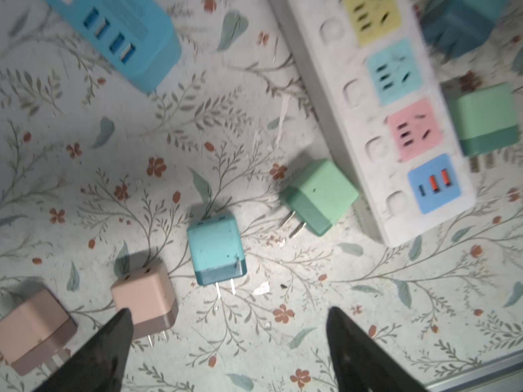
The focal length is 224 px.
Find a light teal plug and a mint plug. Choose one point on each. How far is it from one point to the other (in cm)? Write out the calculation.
Light teal plug: pixel (215, 247), depth ≈ 17.3 cm
Mint plug: pixel (318, 195), depth ≈ 17.0 cm
Difference across the image ≈ 8.8 cm
Depth difference = 17.3 - 17.0 = 0.3 cm
Straight-line distance = √(difference across the image² + depth difference²) = √(8.8² + 0.3²) = 8.8 cm
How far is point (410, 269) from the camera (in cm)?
20.8
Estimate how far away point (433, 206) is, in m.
0.171
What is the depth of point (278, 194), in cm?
19.7
